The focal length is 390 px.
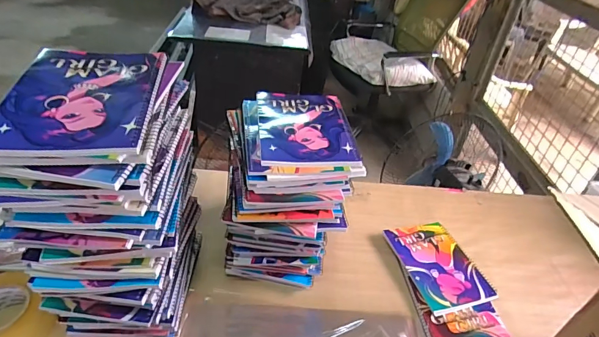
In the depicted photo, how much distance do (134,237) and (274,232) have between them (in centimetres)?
24.3

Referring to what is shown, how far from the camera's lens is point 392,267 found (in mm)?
796

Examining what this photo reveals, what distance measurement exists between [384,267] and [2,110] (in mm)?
675

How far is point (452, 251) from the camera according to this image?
0.843m

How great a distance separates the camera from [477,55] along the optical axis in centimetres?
213.5

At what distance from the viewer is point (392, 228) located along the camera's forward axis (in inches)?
34.62

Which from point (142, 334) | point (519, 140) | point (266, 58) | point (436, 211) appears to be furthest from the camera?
point (266, 58)

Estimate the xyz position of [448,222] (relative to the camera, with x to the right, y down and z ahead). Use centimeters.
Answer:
(35.2, 12.8, 91.7)

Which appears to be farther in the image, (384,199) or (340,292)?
(384,199)

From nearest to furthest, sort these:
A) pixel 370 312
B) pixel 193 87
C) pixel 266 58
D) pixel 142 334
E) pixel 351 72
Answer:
pixel 142 334 < pixel 370 312 < pixel 266 58 < pixel 193 87 < pixel 351 72

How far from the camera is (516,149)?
66.06 inches

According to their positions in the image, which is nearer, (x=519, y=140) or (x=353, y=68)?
(x=519, y=140)

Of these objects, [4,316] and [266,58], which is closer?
[4,316]

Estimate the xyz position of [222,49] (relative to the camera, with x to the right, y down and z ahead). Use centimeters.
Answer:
(-43.8, -67.9, 221.8)

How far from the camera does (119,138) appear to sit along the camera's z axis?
37.5 cm

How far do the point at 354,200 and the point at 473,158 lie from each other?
5.067 ft

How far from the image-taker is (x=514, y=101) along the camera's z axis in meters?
1.859

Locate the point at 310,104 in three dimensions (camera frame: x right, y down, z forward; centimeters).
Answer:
(1.9, -11.6, 70.0)

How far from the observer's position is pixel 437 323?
2.308 ft

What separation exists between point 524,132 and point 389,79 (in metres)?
1.082

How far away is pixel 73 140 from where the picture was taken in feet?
1.208

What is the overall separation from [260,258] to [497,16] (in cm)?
190.2

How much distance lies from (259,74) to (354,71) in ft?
2.837
